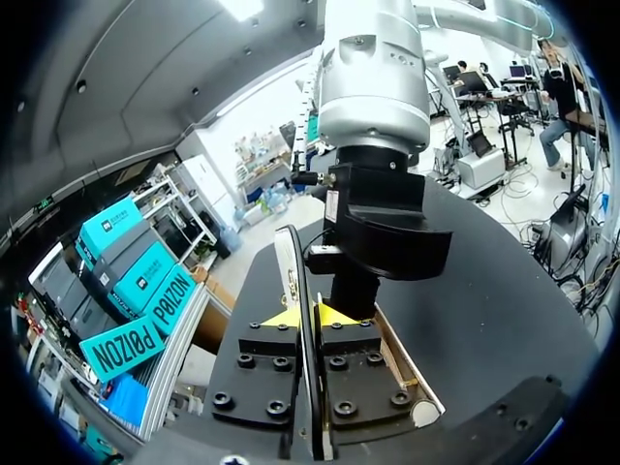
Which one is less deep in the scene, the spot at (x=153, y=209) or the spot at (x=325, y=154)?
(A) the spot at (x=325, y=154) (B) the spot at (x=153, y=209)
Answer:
(A) the spot at (x=325, y=154)
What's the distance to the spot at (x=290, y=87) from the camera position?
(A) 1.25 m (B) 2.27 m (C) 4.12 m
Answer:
(C) 4.12 m
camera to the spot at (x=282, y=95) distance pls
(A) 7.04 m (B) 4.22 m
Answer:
(B) 4.22 m
